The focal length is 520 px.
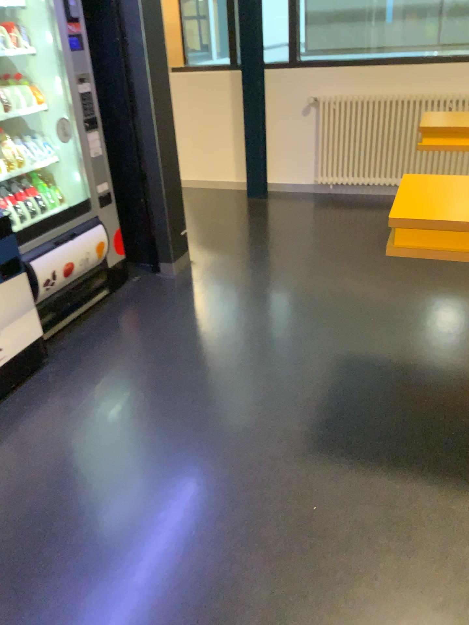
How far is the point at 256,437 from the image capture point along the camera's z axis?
6.61 feet

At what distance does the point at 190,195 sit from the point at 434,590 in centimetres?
399

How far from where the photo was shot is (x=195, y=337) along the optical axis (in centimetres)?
270

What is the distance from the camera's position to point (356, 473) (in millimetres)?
1823

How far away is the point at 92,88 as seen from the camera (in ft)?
9.30

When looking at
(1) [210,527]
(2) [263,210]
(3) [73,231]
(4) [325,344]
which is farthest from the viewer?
(2) [263,210]

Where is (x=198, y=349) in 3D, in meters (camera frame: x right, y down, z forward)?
(-0.18, 0.22, 2.60)

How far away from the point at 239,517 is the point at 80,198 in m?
2.02

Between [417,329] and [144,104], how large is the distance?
1970 millimetres

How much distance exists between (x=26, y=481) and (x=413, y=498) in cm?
134

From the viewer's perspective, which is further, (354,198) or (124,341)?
(354,198)

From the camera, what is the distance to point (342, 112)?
14.6 ft

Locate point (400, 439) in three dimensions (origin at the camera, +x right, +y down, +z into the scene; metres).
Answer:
(0.63, 0.50, 1.95)

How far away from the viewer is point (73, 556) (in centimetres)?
160

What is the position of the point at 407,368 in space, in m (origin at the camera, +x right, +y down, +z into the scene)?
(0.78, 0.28, 2.34)

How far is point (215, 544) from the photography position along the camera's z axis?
1.61 metres

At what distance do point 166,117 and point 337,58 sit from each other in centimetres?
201

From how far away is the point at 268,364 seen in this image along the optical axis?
245 centimetres

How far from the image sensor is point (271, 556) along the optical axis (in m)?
1.56

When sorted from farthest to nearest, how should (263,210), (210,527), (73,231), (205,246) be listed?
(263,210) → (205,246) → (73,231) → (210,527)

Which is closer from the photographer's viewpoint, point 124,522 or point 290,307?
point 124,522

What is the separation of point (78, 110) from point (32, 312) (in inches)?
44.3

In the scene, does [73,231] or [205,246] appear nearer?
[73,231]
